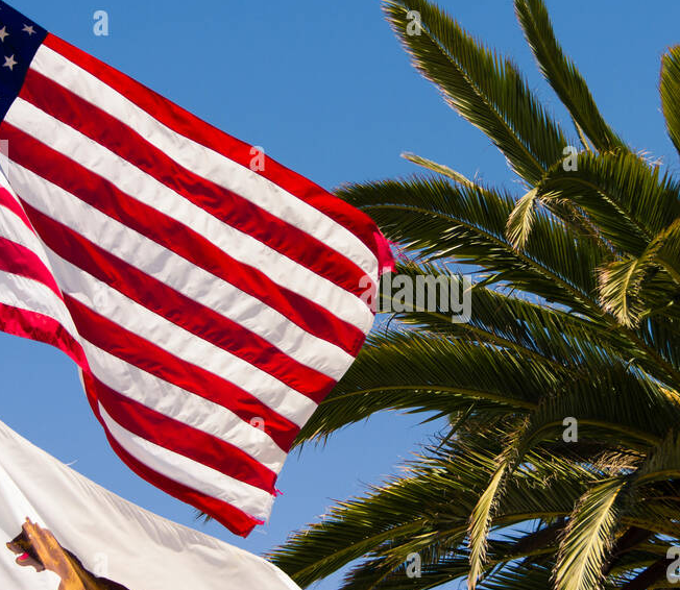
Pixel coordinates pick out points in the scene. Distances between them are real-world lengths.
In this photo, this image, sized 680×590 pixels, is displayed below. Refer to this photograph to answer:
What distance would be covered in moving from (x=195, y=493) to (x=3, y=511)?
1.38 m

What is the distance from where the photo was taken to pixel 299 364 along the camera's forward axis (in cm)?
939

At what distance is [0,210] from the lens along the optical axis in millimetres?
8433

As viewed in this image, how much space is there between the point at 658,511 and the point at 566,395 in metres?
1.41

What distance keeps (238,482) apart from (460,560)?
4929mm

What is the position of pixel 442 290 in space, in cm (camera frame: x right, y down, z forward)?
(77, -4, 1266)

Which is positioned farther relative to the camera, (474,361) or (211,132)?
(474,361)

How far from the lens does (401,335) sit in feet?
40.5

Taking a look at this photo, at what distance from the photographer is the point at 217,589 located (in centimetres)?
857

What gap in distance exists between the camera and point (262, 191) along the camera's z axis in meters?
9.53

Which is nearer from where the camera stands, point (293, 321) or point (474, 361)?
point (293, 321)

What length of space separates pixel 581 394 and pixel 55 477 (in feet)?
15.7

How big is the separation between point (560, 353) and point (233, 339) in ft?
13.1

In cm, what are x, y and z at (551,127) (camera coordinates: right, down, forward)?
(159, -126, 1274)

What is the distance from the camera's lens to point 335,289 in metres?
9.62

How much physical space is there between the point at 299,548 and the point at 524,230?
12.6 feet

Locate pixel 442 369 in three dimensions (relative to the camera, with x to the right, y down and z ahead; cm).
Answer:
(74, 54, 1220)

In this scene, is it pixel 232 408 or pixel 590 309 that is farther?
pixel 590 309

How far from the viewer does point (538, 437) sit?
11.4 meters

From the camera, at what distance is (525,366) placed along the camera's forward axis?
1241 centimetres

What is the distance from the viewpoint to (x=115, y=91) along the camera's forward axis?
9325 millimetres
